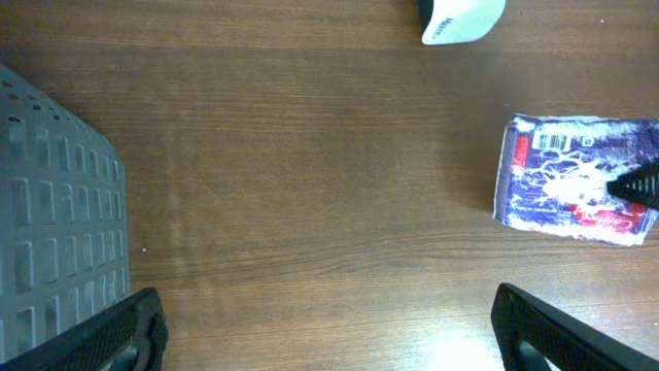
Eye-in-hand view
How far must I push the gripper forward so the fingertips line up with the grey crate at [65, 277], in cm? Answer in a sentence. The forward distance from the fingertips along the tool axis to the grey crate at [65, 277] is 10.6 centimetres.
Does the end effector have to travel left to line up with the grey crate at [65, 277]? yes
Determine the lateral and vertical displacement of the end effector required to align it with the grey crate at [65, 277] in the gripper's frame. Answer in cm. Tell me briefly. You'd move 18.3 centimetres left and 8.5 centimetres down.
